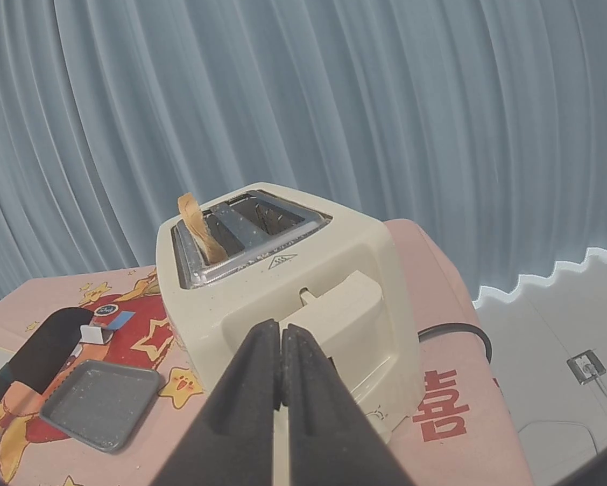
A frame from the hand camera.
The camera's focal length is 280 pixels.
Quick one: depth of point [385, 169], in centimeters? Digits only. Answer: 92.9
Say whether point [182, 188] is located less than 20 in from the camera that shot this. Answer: No.
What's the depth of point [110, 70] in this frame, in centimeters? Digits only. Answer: 79.7
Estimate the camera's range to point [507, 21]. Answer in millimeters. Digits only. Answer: 615
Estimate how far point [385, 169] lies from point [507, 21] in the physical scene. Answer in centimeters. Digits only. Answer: 67.6
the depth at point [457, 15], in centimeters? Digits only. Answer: 64.1
